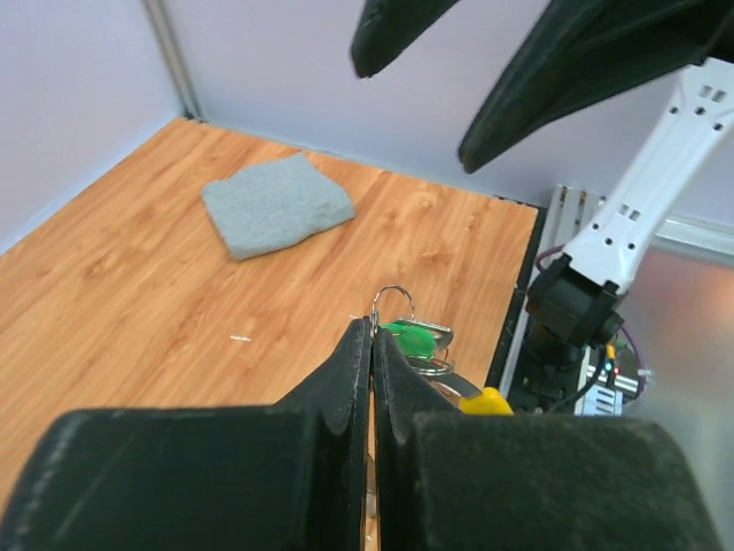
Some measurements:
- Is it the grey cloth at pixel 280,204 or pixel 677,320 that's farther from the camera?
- the grey cloth at pixel 280,204
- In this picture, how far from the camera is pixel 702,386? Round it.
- 51 centimeters
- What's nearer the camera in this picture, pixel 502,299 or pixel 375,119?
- pixel 502,299
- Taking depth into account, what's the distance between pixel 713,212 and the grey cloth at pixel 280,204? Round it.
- 64 centimeters
